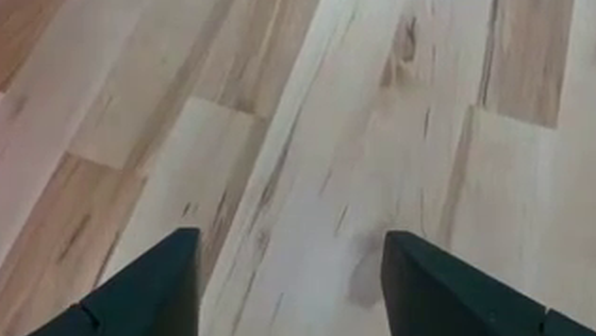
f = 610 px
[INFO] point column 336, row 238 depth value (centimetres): 26.8
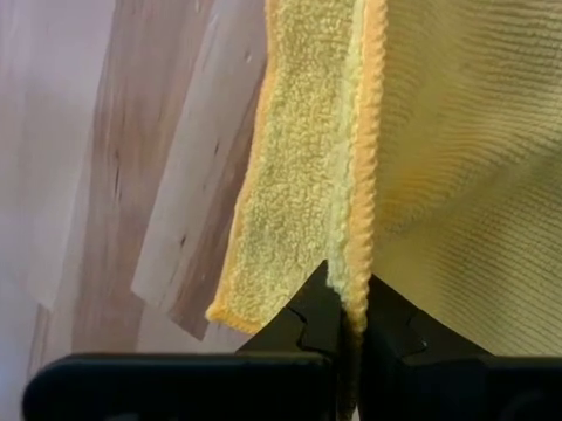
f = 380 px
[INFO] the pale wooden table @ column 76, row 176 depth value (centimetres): 18.6
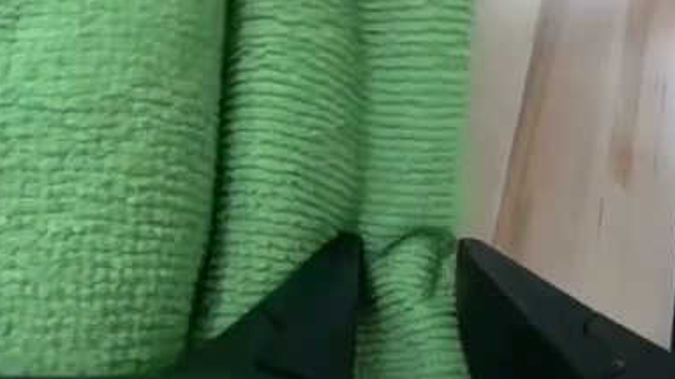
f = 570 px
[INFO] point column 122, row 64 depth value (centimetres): 7.8
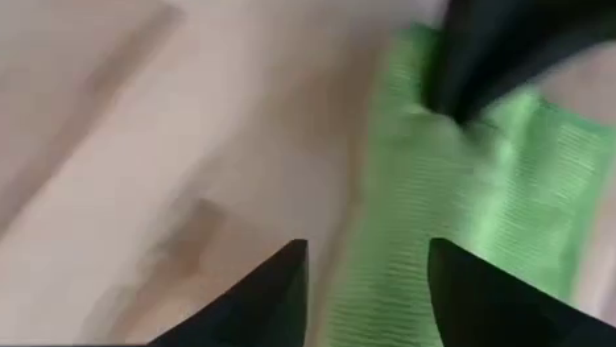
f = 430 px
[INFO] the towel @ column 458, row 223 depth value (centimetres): 16.8
